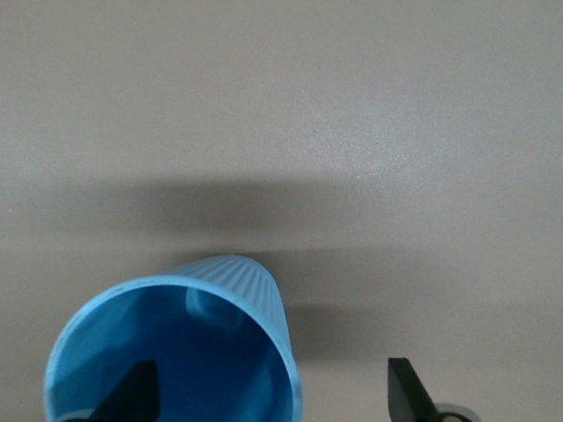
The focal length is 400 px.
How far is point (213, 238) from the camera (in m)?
0.227
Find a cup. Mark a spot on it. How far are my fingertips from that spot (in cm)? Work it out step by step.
Where the fingertips would meet: pixel (273, 367), depth ≈ 16.4 cm
Cup: pixel (208, 318), depth ≈ 22.8 cm
Ahead = object depth − fingertip depth = 22.8 − 16.4 = 6.4 cm
Right of the fingertips ≈ -4.1 cm
Down from the fingertips ≈ -0.5 cm
Total distance = √(ahead² + right² + down²) = √(6.4² + (-4.1)² + (-0.5)²) = 7.6 cm
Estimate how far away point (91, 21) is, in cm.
21.2
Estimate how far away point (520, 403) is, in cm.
23.8
